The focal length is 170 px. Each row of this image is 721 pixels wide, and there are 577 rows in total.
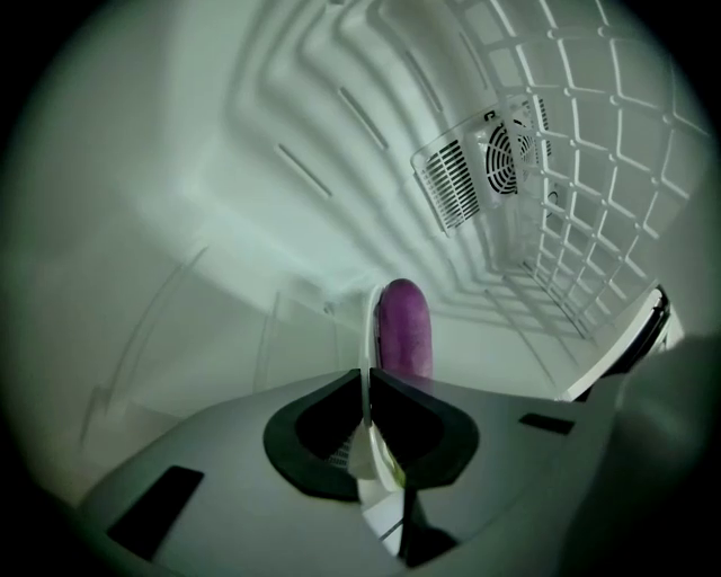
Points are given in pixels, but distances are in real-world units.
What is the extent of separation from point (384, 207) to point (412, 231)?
0.144 feet

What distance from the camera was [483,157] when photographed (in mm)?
118

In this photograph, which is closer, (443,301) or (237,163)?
(237,163)

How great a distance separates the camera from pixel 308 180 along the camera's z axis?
0.123m

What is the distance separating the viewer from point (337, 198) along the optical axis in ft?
0.456

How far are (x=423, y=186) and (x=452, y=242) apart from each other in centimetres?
8.7

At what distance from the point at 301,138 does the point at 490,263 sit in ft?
0.970

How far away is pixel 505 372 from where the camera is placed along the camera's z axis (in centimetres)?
17.9

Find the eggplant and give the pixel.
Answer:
(404,328)

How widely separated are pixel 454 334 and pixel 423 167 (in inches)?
9.50

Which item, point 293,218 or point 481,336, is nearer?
point 293,218

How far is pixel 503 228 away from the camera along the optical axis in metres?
0.191

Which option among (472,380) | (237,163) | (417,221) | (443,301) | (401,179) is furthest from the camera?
(443,301)

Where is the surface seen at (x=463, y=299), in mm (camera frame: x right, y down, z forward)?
(172, 20, 266)

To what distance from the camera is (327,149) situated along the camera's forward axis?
0.358ft

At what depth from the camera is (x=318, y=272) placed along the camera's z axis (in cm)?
18.7

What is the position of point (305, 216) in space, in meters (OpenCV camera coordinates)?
(-0.051, -0.064, 0.143)

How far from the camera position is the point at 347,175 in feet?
0.415

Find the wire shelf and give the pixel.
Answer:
[597, 191]

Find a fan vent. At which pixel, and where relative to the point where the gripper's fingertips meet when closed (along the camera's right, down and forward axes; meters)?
(483,165), offset (0.110, -0.174, 0.014)
